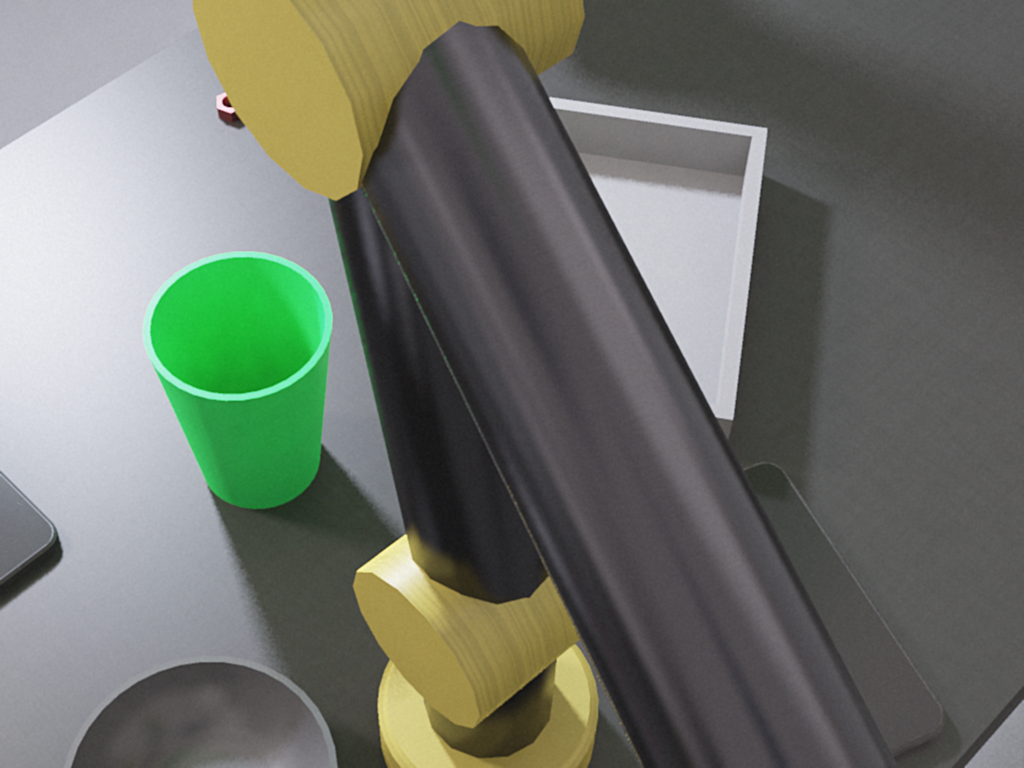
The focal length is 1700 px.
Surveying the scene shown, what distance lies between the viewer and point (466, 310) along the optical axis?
16.98 inches

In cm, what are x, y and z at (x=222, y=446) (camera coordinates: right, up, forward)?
(-13.4, -2.9, 78.4)

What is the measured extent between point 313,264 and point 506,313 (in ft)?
1.712

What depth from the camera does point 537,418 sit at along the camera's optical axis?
42.1cm

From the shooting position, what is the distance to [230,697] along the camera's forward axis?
76.5 cm

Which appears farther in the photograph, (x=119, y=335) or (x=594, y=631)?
(x=119, y=335)

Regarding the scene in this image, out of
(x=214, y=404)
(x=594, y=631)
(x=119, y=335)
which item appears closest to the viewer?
(x=594, y=631)

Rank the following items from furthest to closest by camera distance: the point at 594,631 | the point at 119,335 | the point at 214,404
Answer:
1. the point at 119,335
2. the point at 214,404
3. the point at 594,631

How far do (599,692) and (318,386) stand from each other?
0.192 metres

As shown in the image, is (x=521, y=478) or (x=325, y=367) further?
(x=325, y=367)

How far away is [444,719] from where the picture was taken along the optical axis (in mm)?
716

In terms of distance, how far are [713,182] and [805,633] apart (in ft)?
1.938

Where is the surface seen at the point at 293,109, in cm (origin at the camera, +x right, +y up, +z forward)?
(-5.9, 7.4, 45.9)

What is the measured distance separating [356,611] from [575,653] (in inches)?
4.49

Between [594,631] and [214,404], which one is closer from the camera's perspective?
[594,631]

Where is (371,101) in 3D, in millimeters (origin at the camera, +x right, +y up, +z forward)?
(-36, 72, 435)

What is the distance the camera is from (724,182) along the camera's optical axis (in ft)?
3.193

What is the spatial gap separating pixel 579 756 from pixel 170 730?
0.185m

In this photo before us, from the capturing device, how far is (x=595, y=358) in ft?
1.378

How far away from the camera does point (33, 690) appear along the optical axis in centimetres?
78.1

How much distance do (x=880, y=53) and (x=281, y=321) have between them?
1.446ft

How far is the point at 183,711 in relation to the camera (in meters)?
0.764

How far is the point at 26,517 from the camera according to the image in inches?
32.49
